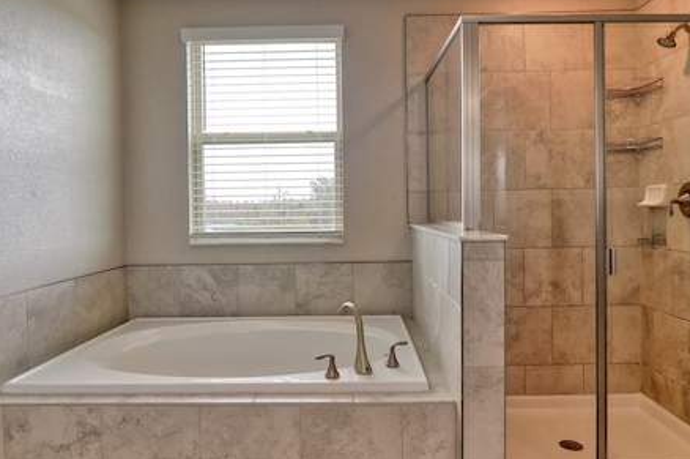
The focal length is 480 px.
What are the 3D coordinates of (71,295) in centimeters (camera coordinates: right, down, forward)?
(-123, 30, 216)

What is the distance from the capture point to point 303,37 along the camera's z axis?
2643 millimetres

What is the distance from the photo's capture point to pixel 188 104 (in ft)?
8.87

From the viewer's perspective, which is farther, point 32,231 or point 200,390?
point 32,231

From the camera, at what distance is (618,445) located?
207cm

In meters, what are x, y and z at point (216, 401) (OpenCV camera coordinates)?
(-0.41, 0.55, 1.52)

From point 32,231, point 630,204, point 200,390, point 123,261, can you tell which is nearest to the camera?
point 200,390

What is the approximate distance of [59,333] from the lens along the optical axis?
206cm

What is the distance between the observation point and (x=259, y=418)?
151 centimetres

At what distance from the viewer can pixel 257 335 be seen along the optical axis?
2.48 metres

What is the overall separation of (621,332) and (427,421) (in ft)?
4.63

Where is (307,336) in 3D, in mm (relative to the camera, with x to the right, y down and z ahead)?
(-192, 558, 2467)

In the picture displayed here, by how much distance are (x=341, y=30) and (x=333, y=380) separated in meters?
1.90

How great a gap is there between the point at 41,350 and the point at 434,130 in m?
2.05

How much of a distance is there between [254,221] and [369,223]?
2.13 ft

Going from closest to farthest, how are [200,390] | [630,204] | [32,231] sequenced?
[200,390] < [32,231] < [630,204]

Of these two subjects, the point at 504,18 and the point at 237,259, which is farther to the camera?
the point at 237,259

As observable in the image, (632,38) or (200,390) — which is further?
(632,38)

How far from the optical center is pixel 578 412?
2482 mm

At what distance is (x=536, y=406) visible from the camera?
2.53 metres

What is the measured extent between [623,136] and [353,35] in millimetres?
1463

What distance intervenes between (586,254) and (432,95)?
111 cm
